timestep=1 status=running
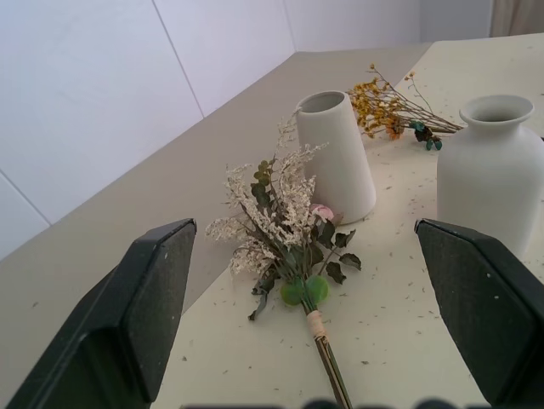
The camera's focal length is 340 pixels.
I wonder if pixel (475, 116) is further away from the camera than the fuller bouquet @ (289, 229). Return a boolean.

false

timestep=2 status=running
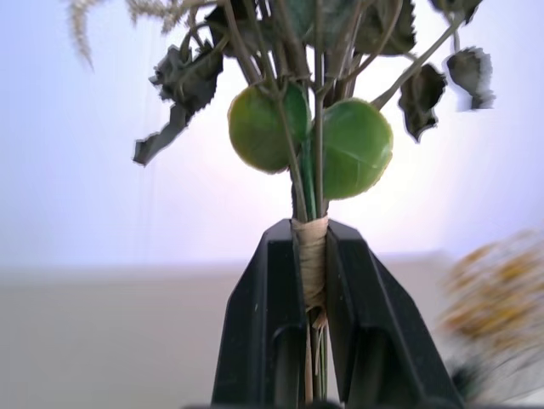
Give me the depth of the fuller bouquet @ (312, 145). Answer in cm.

8.7

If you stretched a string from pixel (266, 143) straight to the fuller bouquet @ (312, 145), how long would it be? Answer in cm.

1.2

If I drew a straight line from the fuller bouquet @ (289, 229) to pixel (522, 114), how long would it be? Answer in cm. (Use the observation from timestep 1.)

21.1

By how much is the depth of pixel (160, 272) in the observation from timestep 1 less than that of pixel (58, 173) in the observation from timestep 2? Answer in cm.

44.1

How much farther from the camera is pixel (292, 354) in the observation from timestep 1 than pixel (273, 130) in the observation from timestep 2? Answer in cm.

21.0

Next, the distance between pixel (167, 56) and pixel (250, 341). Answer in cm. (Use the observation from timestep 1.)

62.7

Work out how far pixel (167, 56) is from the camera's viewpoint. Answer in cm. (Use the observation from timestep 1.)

70.9

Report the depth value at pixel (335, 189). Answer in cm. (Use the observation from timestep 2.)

8.9

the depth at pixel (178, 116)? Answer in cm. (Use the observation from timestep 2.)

11.0

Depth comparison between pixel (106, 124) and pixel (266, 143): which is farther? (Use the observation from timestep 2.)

pixel (106, 124)

